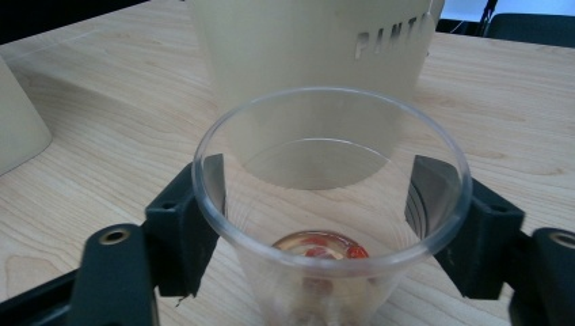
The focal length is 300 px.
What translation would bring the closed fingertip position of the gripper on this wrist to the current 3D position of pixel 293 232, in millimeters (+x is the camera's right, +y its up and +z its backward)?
(-5, -30, -50)

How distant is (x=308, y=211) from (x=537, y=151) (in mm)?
177

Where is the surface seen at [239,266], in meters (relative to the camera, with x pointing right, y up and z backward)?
(-0.024, -0.054, -0.153)

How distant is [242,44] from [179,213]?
104 mm

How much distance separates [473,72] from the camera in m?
0.304

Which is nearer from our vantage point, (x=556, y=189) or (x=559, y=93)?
(x=556, y=189)

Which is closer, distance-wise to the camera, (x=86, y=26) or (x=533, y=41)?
(x=86, y=26)

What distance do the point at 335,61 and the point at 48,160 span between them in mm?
234

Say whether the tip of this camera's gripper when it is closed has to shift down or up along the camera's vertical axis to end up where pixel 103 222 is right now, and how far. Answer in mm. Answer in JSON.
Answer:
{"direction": "down", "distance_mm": 28}

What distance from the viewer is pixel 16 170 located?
0.224 metres

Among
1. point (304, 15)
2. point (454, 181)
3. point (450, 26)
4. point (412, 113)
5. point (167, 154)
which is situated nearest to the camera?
point (454, 181)

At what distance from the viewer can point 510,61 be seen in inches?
12.60

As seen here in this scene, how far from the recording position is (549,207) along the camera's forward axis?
174 mm

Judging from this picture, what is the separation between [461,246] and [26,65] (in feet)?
1.683

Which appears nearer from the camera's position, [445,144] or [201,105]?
[445,144]

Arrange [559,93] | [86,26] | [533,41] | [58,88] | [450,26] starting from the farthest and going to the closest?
1. [450,26]
2. [533,41]
3. [86,26]
4. [58,88]
5. [559,93]

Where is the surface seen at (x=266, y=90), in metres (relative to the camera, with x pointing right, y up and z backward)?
(-0.011, 0.039, -0.157)

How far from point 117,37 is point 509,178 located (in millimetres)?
520

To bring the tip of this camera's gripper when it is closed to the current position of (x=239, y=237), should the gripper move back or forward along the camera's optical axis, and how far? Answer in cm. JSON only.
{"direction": "back", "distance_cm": 5.0}

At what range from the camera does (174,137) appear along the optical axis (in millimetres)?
244

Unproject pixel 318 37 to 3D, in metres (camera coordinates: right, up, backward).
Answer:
(0.014, 0.057, -0.134)

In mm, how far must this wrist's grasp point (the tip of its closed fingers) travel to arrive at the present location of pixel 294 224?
59

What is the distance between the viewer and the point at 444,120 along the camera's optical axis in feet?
0.803

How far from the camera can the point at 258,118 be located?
110mm

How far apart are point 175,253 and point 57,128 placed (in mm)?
273

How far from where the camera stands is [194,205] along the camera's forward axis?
2.91 inches

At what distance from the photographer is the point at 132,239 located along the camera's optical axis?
0.206 feet
